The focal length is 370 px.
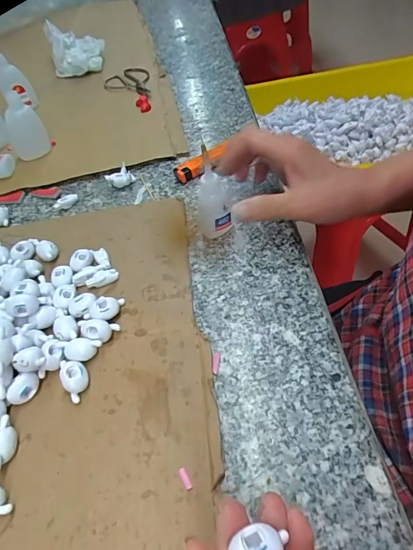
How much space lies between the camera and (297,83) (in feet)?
2.986

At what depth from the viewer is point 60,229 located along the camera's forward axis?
1.279ft

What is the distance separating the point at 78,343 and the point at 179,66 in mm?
537

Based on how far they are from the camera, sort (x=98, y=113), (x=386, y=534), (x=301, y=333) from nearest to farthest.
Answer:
(x=386, y=534) < (x=301, y=333) < (x=98, y=113)

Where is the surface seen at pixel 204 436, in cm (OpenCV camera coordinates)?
(-0.1, 10.6, 24.5)

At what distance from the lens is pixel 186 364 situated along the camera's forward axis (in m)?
0.278

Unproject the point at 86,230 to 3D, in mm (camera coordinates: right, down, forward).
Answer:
(-123, -46, 384)

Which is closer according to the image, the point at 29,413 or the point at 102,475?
the point at 102,475

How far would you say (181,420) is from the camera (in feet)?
0.832

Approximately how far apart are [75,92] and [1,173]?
259 millimetres

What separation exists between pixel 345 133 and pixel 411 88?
32.6 cm

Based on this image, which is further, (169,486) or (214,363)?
(214,363)

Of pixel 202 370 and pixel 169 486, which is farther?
pixel 202 370

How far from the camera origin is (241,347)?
0.286 m

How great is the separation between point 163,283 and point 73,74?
1.627 ft

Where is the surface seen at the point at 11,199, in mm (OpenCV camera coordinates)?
(-231, -89, 444)

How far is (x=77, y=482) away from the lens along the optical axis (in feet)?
0.780

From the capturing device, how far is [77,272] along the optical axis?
1.118 ft

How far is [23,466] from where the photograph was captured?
25.0 cm

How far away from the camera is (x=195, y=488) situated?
0.746 feet

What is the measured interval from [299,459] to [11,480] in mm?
186

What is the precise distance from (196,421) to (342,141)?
2.292 ft

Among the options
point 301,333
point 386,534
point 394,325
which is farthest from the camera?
point 301,333
